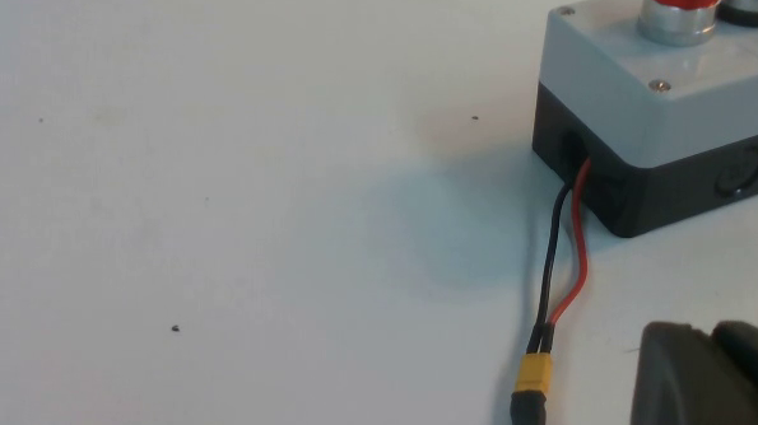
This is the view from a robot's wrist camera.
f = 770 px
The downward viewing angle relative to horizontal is 42°.
